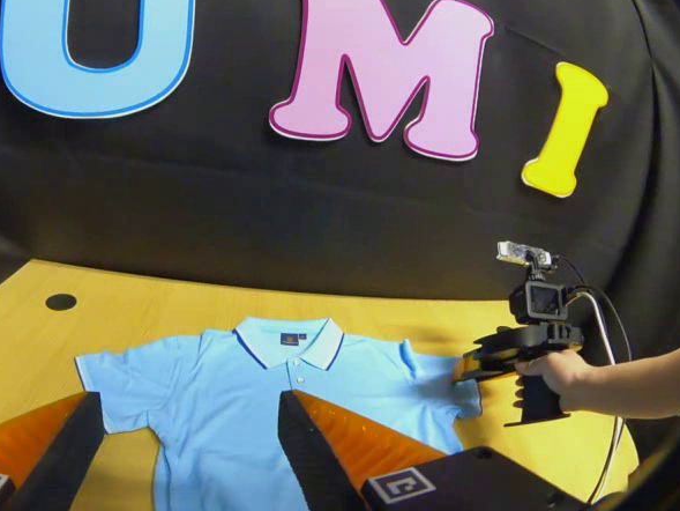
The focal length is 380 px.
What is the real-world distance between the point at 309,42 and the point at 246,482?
57.4 centimetres

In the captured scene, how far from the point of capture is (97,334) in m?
0.42

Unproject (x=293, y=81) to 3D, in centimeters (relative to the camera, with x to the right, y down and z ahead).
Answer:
(-4.5, -25.5, 43.9)

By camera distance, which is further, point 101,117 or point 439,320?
point 439,320

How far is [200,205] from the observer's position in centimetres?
51.7

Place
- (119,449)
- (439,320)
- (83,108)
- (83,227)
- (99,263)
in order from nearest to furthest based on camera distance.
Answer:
(119,449) → (83,108) → (83,227) → (99,263) → (439,320)

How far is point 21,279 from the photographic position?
0.47m

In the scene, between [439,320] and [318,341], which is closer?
[318,341]

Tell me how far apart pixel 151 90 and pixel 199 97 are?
2.50 inches

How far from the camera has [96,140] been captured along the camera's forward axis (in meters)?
0.41

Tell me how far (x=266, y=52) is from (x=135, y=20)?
178 millimetres

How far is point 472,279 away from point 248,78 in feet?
1.94

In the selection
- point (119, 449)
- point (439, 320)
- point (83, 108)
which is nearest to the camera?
point (119, 449)

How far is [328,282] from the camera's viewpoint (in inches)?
26.47

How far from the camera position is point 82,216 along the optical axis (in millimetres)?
484

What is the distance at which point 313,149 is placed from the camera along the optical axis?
1.646 feet

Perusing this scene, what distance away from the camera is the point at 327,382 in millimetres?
461

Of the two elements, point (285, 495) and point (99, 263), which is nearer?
point (285, 495)

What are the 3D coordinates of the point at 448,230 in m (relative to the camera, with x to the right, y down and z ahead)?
(0.200, -0.046, 0.654)

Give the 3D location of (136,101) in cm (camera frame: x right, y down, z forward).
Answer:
(-24.6, -22.8, 38.8)

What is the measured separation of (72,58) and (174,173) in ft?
0.79

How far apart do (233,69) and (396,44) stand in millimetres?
234

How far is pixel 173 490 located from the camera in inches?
10.01
